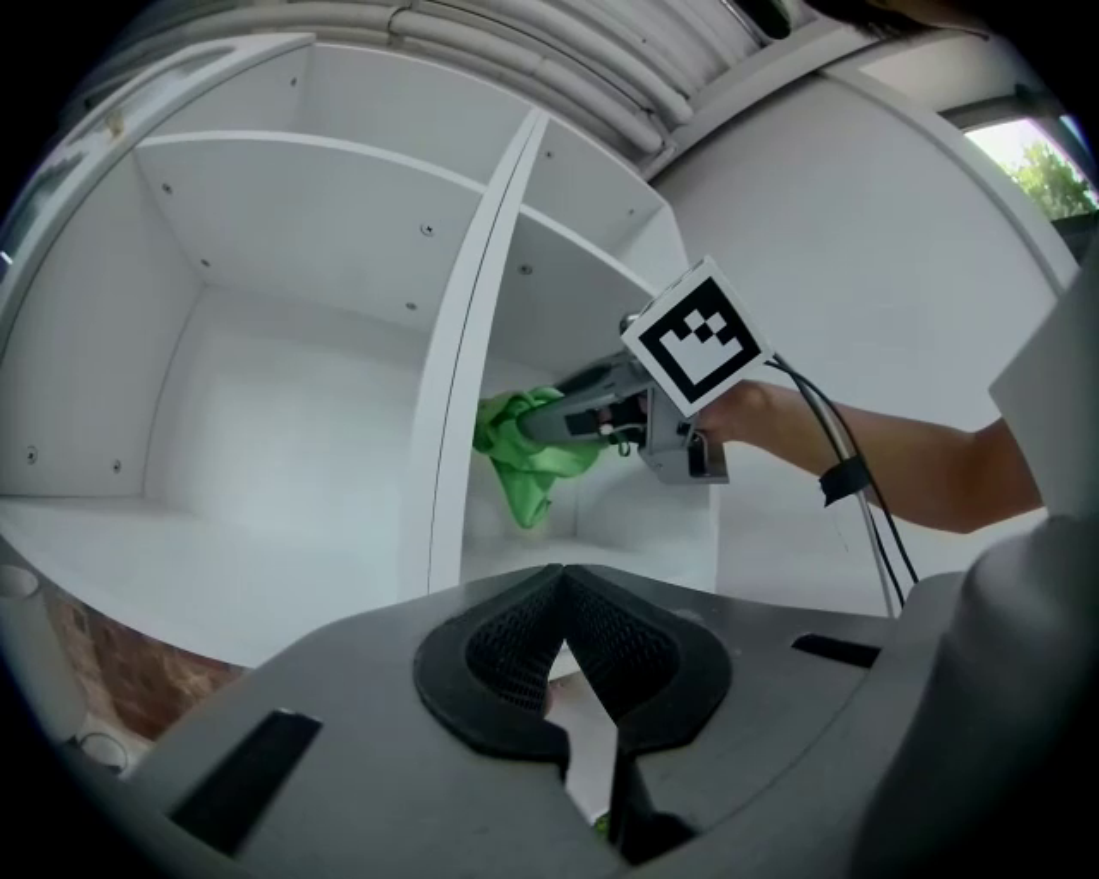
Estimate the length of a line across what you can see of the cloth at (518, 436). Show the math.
Actual span ≈ 10.8 cm
Edge pixels: (485, 398), (558, 480)
Span in pixels = √((558 − 485)² + (480 − 398)²) = 110 px
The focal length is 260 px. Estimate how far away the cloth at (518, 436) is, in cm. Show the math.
Distance = focal length × actual span ÷ span in pixels = 260 × 10.8 ÷ 110 = 25.5 cm
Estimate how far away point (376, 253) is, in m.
0.201
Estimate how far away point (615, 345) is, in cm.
36.3
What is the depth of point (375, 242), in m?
0.188
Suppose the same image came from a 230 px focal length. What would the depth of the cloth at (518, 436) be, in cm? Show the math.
Distance = focal length × actual span ÷ span in pixels = 230 × 10.8 ÷ 110 = 22.6 cm
